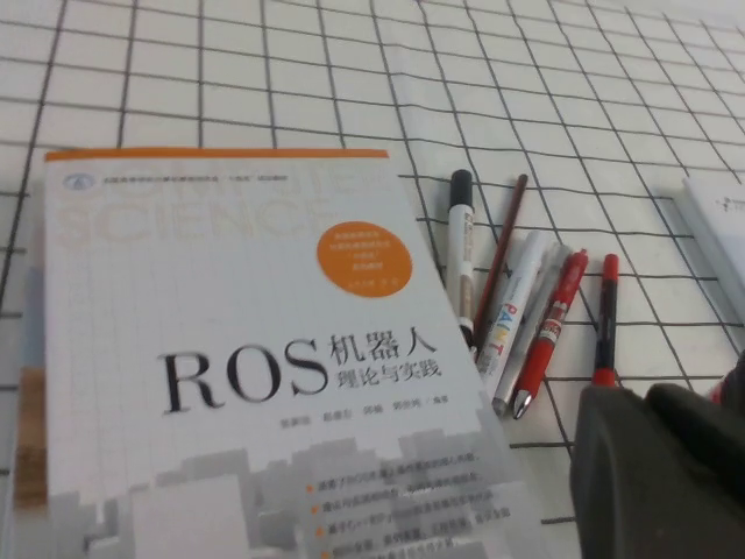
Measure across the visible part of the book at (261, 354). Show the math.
Physical size: about 18.6 cm
Edges: (47, 354), (469, 354)
Size in pixels = 469 - 47 = 422 px
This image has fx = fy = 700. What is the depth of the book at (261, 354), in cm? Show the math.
Depth = focal length * physical size / size in pixels = 700 * 18.6 / 422 = 30.9 cm
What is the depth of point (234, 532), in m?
0.262
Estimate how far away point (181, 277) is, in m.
0.326
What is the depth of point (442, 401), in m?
0.318
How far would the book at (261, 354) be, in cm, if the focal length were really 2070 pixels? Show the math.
Depth = focal length * physical size / size in pixels = 2070 * 18.6 / 422 = 91.2 cm
